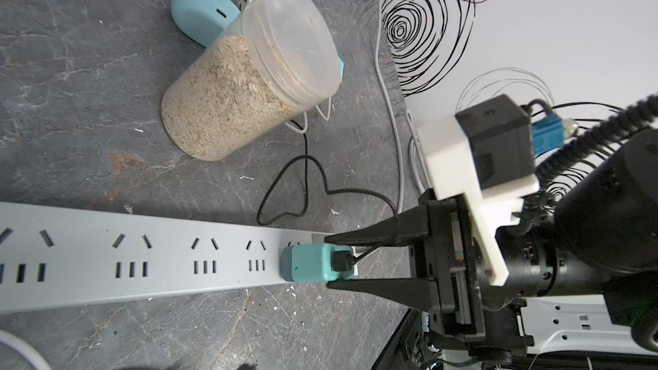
### Would shifting the gripper to the left, as the camera sees it, shrink its sideways misalignment with the grey power strip?
Yes.

### Looking through the wrist camera, on which side of the gripper would you not find the grey power strip: left or right?
Right.

### Suppose two grippers wait at opposite side edges of the image. Which one, left or right, has the shorter reach to the blue oval case @ 202,13?
Left.

